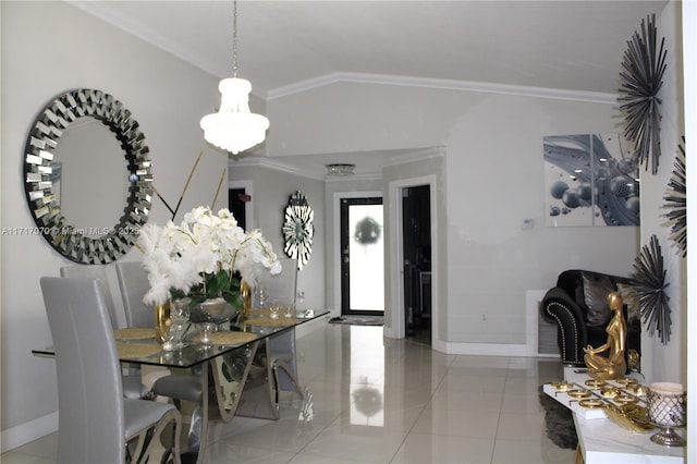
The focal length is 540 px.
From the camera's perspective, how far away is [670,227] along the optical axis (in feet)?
7.06

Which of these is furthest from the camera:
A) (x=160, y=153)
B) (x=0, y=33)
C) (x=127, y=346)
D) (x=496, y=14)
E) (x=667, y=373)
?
(x=160, y=153)

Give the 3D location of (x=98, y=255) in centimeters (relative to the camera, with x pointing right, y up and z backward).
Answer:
(-185, -17, -400)

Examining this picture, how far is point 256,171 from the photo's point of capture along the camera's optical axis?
22.9ft

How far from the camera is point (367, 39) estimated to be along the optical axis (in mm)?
4824

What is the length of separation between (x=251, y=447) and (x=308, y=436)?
0.38 meters

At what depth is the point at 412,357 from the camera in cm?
580

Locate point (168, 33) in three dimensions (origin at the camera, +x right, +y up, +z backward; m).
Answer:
(-1.53, 1.69, -4.57)

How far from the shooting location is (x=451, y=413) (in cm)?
393

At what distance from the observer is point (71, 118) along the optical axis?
3752 mm

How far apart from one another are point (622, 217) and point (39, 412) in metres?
5.45

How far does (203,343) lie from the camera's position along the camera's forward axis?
2.81 m

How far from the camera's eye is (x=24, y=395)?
3396 millimetres

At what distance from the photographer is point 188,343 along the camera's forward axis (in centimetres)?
283

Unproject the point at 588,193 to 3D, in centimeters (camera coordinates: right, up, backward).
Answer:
(253, 41, -568)

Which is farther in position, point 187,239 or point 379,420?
point 379,420

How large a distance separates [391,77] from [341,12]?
1.98 m

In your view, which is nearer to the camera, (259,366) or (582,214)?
(259,366)

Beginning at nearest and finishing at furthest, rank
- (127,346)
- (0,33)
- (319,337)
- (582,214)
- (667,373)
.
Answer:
1. (667,373)
2. (127,346)
3. (0,33)
4. (582,214)
5. (319,337)

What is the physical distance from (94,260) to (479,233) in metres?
3.88

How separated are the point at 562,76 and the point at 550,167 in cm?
100

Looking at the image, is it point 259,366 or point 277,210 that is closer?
point 259,366

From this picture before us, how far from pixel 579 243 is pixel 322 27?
3.43 metres
